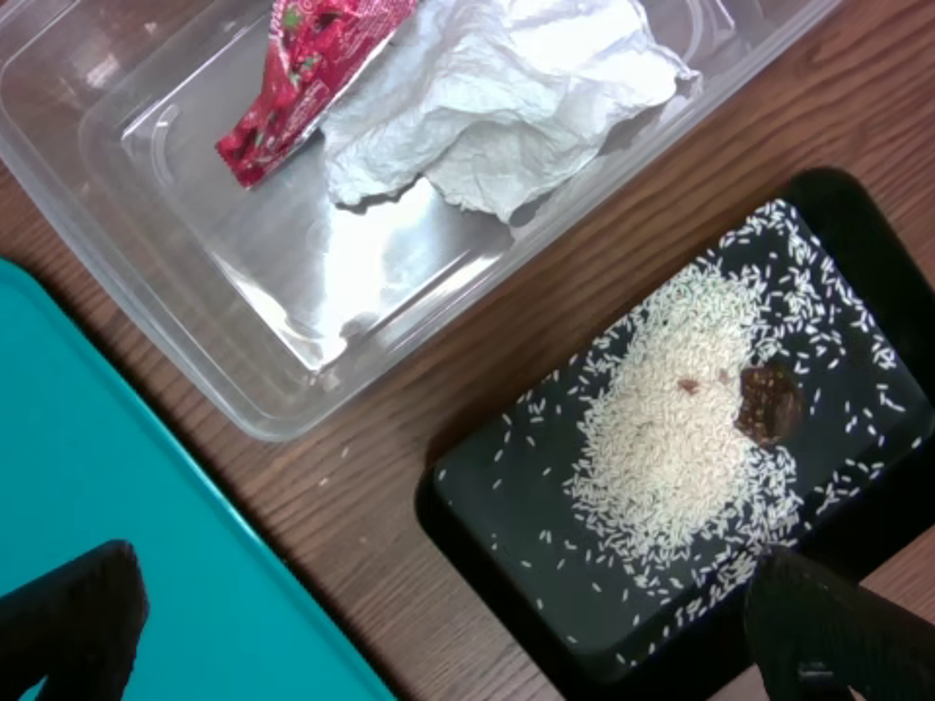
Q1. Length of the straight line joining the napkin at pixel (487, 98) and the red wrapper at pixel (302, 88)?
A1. 8.7 cm

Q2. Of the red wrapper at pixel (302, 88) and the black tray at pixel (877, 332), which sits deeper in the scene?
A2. the black tray

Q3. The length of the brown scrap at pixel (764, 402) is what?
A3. 4.8 cm

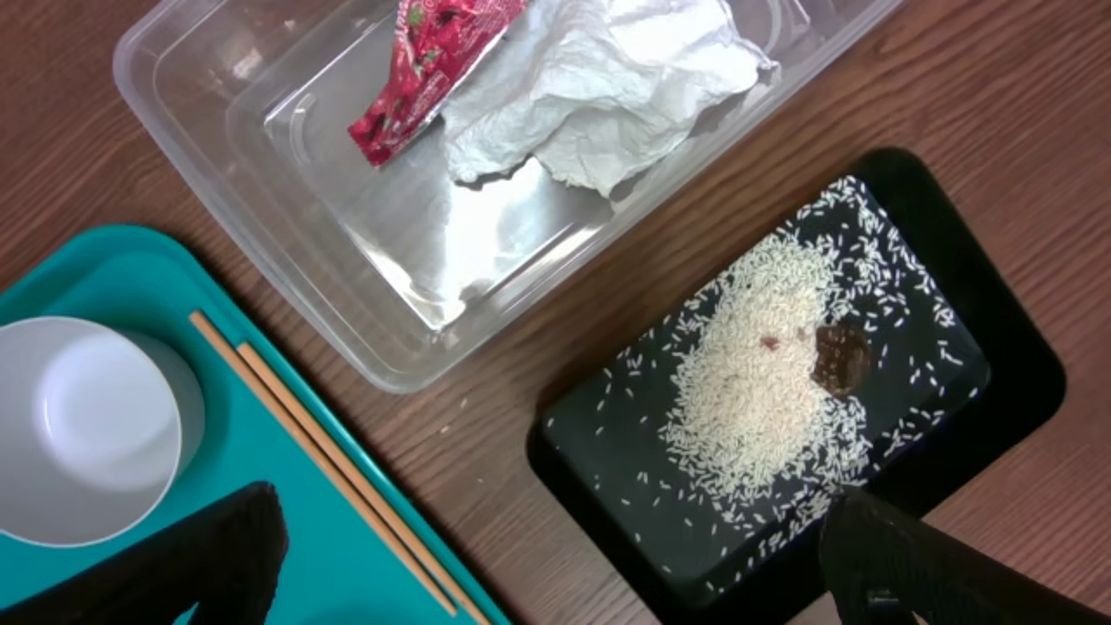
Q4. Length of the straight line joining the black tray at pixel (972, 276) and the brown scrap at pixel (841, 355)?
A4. 8.6 cm

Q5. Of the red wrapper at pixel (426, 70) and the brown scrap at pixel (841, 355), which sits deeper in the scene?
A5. the brown scrap

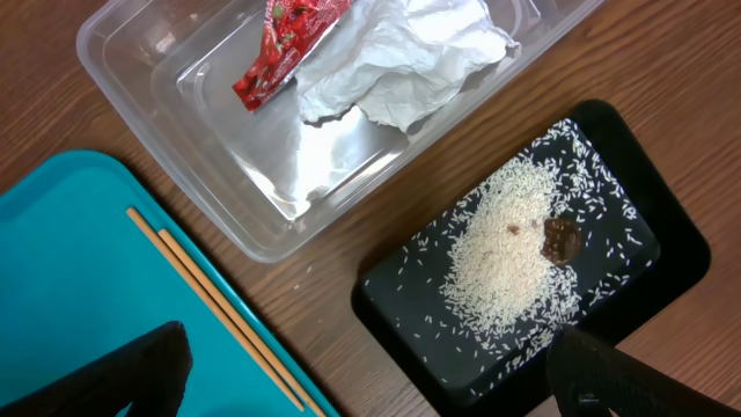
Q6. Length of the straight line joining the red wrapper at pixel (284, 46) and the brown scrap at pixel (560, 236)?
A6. 29.0 cm

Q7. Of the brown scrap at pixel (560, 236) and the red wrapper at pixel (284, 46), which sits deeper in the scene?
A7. the brown scrap

